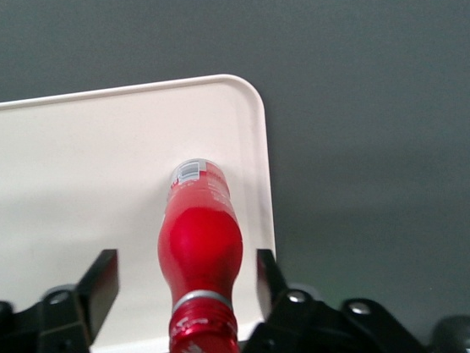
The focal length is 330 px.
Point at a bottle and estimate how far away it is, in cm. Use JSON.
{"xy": [199, 244], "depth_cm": 15.2}
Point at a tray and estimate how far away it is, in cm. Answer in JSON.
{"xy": [57, 166], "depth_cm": 28.8}
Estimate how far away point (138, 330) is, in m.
0.330
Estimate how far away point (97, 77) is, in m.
0.273
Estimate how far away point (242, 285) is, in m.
0.320
